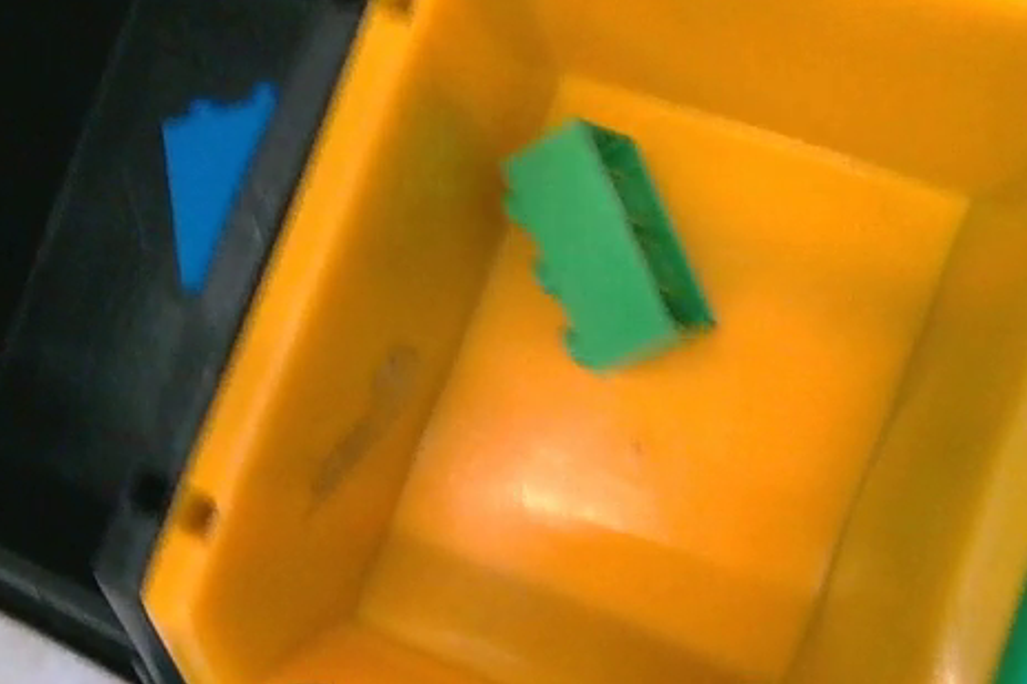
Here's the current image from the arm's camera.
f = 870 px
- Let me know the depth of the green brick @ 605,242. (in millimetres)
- 174 millimetres from the camera.
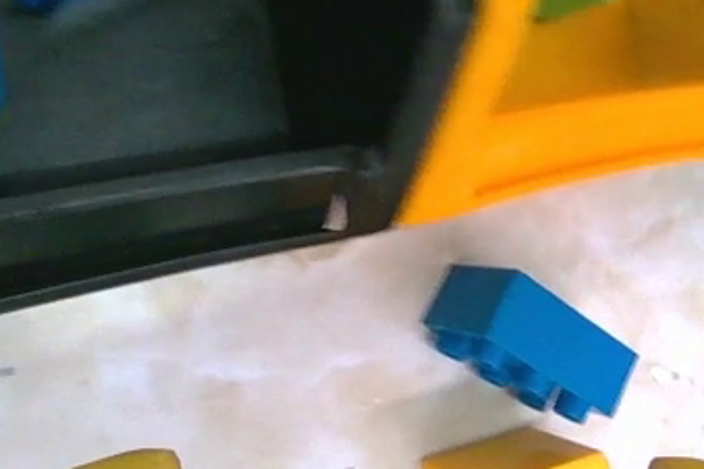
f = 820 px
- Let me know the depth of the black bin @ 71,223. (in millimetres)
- 145 millimetres from the camera.
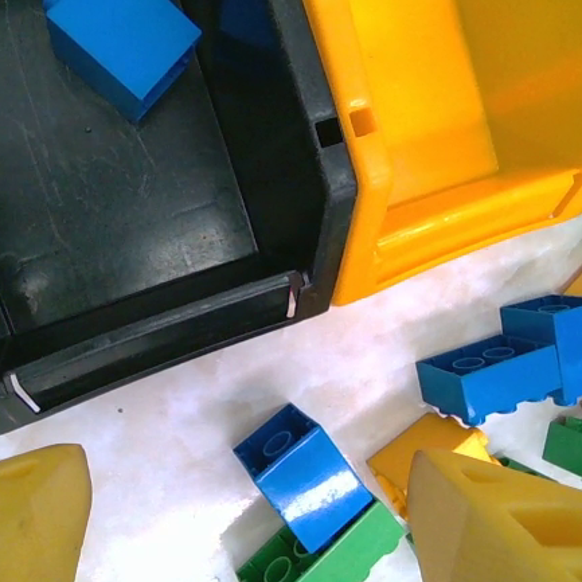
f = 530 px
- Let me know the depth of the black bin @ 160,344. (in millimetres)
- 173 millimetres from the camera.
